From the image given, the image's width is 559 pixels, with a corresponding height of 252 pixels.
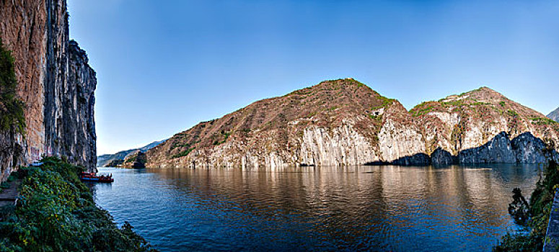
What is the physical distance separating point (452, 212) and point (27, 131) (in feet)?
137

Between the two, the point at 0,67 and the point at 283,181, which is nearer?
the point at 0,67

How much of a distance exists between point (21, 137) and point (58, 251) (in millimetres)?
17385

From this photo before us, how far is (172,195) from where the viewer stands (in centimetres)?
4547

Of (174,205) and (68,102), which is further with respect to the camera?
(68,102)

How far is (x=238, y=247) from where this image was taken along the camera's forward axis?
1908 centimetres

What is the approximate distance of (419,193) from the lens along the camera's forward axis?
4056 centimetres

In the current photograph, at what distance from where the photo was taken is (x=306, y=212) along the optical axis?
29281mm

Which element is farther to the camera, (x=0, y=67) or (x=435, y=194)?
(x=435, y=194)

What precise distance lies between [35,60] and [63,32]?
33.6 m

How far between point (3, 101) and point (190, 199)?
93.6 feet

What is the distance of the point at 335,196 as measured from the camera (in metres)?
40.1

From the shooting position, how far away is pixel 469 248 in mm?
18422

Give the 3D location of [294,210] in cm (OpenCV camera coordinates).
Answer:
(177, 990, 3052)

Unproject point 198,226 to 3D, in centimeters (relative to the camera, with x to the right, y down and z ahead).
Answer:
(-773, 963, 2498)

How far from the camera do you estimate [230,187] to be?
5497cm

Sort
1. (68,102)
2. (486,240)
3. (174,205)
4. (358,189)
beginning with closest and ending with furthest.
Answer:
(486,240), (174,205), (358,189), (68,102)

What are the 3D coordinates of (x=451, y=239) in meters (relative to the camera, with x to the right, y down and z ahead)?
(13.32, 8.78, 20.17)

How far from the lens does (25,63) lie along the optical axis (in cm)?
2148

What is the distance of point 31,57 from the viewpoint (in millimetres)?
23859

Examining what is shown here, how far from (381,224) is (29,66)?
34.5m

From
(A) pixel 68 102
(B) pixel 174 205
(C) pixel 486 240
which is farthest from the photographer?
(A) pixel 68 102

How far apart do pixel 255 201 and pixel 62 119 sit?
47.6 metres
